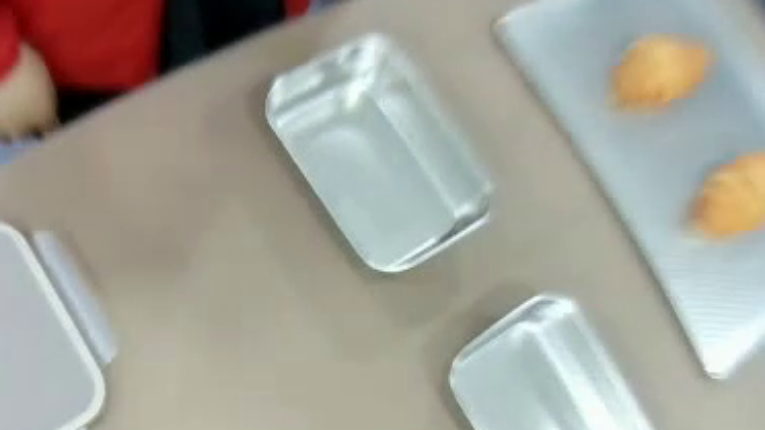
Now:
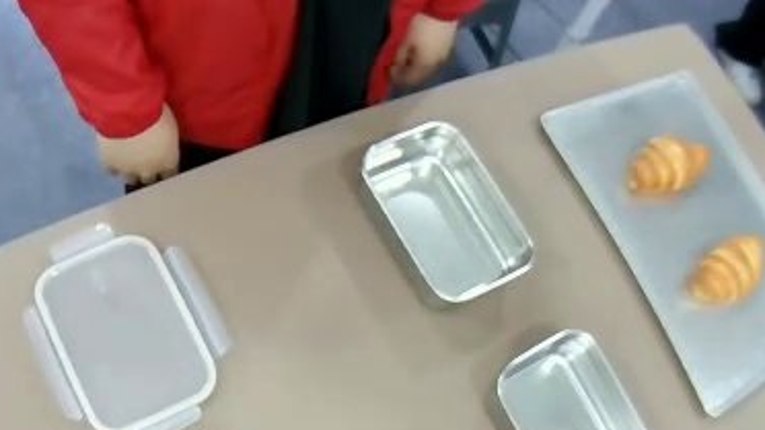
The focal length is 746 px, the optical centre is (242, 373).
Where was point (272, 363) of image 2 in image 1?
[171, 364]
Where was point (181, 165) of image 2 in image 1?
[61, 116]
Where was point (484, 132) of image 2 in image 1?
[428, 44]
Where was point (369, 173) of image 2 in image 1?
[277, 113]
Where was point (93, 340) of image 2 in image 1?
out of view
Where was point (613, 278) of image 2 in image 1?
[595, 217]
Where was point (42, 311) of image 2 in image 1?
out of view
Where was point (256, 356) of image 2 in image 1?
[151, 358]
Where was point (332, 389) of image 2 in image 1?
[247, 391]
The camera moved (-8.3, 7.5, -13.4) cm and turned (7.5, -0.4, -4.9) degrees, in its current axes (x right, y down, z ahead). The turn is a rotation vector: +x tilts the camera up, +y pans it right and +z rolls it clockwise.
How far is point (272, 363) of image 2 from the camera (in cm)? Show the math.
Match in image 1: (171, 364)
Lens distortion: small
Corrected for the turn = (171, 364) rotated by (-7.5, 0.4, 4.9) degrees = (173, 456)
Shift in x = 173 − 272 = -99 px
Pixels from centre = 173 − 242 = -69 px
Depth = (focal length × move right − pixels from centre × move ahead) ÷ shift = (746 × (-8.3) − (-69) × (-13.4)) ÷ (-99) = (-6191.8 − 924.6) ÷ (-99) = -7116.4 ÷ (-99) = 71.9 cm
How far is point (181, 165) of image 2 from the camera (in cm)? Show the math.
Match in image 1: (61, 116)
Lens distortion: too large to triangulate
Depth ≈ 90.8 cm
